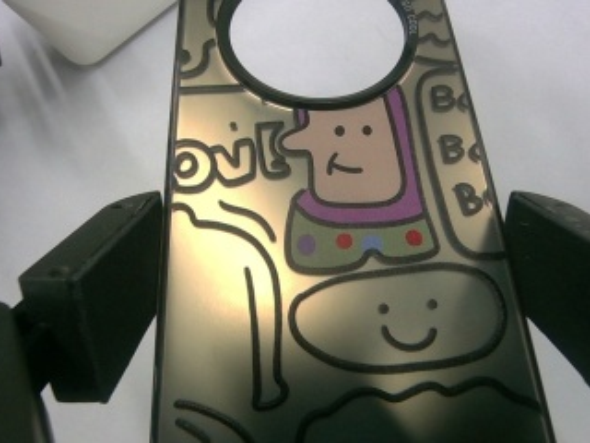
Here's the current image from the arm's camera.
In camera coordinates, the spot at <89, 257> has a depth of 6.6 cm.
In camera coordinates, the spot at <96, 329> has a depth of 6.7 cm.
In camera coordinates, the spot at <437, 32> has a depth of 10.4 cm.
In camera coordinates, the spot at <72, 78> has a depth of 30.6 cm.
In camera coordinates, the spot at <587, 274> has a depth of 7.1 cm.
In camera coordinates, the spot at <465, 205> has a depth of 8.9 cm.
